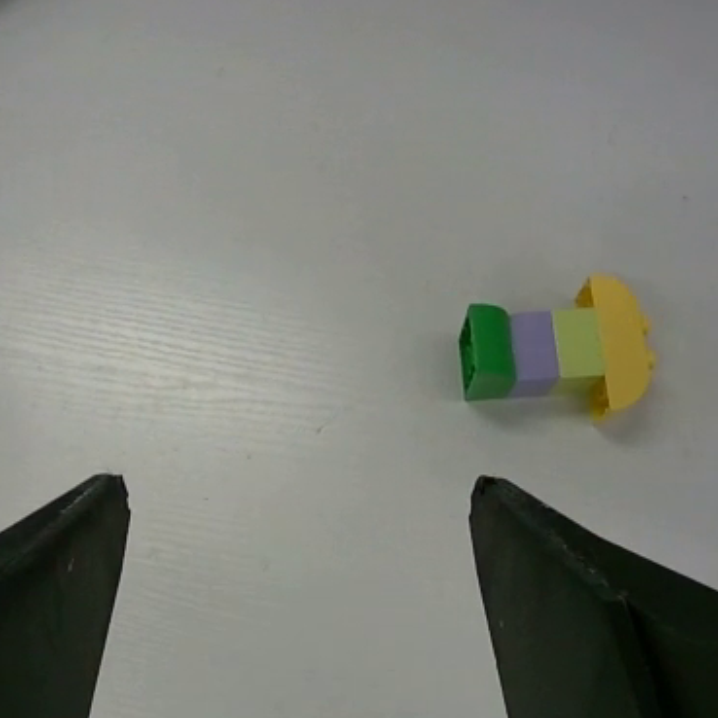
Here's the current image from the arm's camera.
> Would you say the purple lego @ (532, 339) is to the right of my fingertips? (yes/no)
yes
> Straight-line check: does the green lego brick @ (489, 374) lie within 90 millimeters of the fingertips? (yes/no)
no
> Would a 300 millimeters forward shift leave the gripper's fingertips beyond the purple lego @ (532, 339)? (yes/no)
yes
